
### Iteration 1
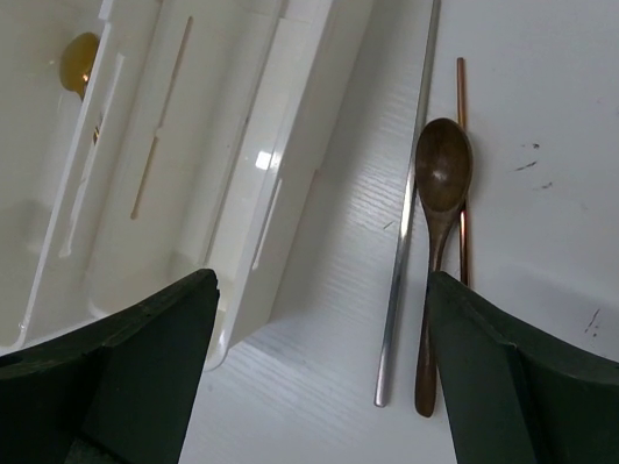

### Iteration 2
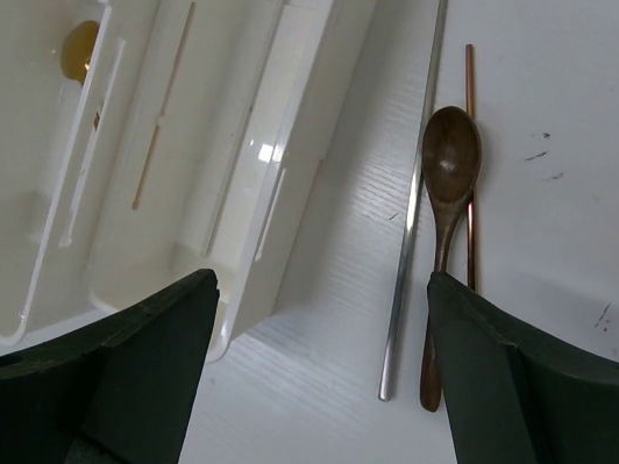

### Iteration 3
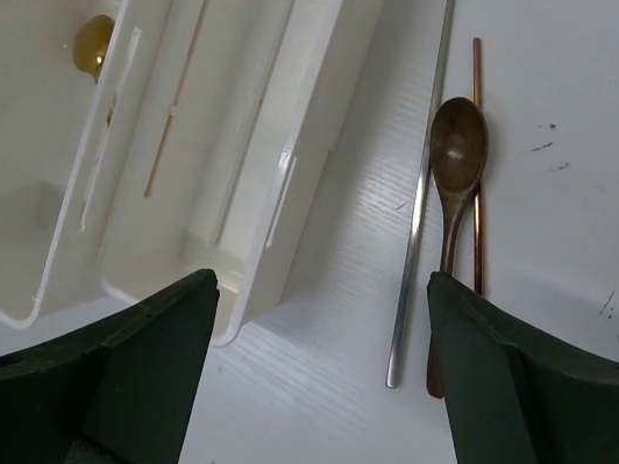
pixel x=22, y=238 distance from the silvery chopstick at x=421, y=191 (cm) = 28.7
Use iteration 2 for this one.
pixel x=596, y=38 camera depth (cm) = 21.4
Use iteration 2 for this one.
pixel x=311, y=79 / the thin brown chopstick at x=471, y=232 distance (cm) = 11.3
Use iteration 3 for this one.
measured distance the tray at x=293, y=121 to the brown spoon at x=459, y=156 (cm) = 8.6
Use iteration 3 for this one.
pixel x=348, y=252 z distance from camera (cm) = 27.1
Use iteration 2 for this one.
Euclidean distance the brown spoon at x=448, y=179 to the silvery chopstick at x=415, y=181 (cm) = 2.4
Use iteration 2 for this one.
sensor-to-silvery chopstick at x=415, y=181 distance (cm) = 24.9
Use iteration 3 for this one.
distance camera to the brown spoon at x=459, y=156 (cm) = 23.0
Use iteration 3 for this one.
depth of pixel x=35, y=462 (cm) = 6.7
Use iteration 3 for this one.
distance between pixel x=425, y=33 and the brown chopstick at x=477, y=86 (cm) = 4.4
